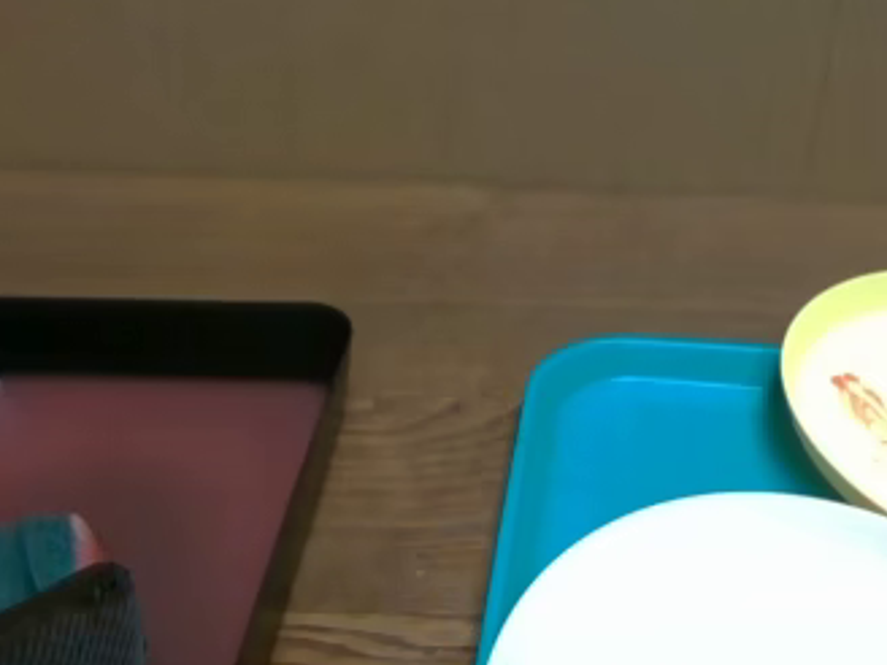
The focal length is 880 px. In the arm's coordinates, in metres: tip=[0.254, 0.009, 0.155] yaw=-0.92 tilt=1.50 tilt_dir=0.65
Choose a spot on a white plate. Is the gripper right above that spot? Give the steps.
White plate: at (758, 623)
Going straight down, the gripper lands: below the image
Error right in the image ≈ 0.071 m
Error up in the image ≈ 0.132 m
Image right, in the arm's axes = (cos(yaw), sin(yaw)) = (cos(-0.92), sin(-0.92)) = (0.606, -0.796)
Image up, in the arm's axes = (-sin(yaw), cos(yaw)) = (0.796, 0.606)
Move = error right · image right + error up · image up = 0.071 · (0.606, -0.796) + 0.132 · (0.796, 0.606) = (0.148, 0.023) m
Target = tip + move = (0.254, 0.009) + (0.148, 0.023) = (0.402, 0.032) m
Distance to move = √(0.148² + 0.023²) = 0.150 m
Lined up (within 0.02 m)? 0.150 ≥ 0.02, so no
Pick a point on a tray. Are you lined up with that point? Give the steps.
Tray: at (655, 417)
Going straight down, the gripper lands: below the image
Error right in the image ≈ 0.045 m
Error up in the image ≈ 0.249 m
Image right, in the arm's axes = (cos(yaw), sin(yaw)) = (cos(-0.92), sin(-0.92)) = (0.606, -0.796)
Image up, in the arm's axes = (-sin(yaw), cos(yaw)) = (0.796, 0.606)
Move = error right · image right + error up · image up = 0.045 · (0.606, -0.796) + 0.249 · (0.796, 0.606) = (0.225, 0.115) m
Target = tip + move = (0.254, 0.009) + (0.225, 0.115) = (0.479, 0.124) m
Distance to move = √(0.225² + 0.115²) = 0.253 m
Lined up (within 0.02 m)? 0.253 ≥ 0.02, so no
